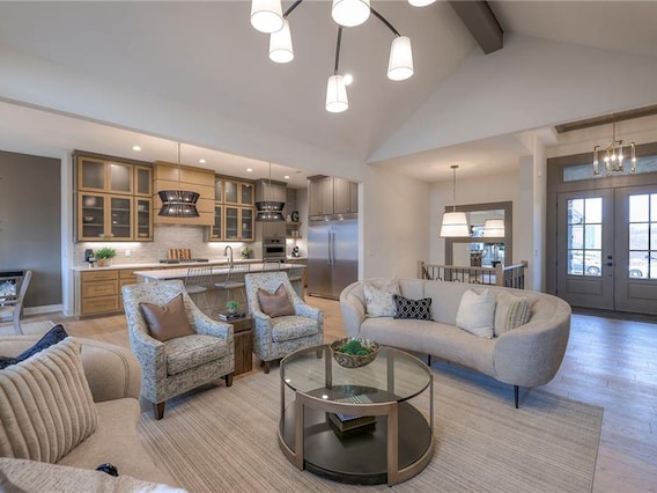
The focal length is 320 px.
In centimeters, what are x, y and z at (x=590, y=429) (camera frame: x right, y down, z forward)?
(189, 133, 241)

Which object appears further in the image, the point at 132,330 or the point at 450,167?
the point at 450,167

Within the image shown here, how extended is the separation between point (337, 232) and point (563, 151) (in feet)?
15.2

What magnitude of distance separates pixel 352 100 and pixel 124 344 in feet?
14.6

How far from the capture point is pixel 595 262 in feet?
20.2

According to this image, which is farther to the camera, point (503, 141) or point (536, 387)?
point (503, 141)

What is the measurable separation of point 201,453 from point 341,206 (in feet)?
18.3

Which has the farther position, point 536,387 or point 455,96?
point 455,96

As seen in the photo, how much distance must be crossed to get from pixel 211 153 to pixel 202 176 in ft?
4.35

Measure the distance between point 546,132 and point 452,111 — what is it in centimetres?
178

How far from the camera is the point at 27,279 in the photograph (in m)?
3.83

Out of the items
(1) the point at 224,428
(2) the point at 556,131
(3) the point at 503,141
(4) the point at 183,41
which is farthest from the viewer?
(2) the point at 556,131

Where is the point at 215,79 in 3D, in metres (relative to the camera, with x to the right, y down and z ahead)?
(-1.20, -1.76, 3.34)

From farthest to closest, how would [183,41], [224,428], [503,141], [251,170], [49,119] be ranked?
1. [251,170]
2. [503,141]
3. [49,119]
4. [183,41]
5. [224,428]

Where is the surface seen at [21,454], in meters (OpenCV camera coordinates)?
(-1.07, 0.72, 1.07)

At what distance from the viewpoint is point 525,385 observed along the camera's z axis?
2639mm

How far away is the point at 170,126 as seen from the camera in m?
3.33

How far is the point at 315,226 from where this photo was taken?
7602 mm

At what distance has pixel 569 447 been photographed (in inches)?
86.5

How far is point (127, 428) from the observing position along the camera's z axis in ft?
4.96

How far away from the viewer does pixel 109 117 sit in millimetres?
2897

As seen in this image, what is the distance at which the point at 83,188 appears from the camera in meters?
5.43

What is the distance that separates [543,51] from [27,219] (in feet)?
27.1
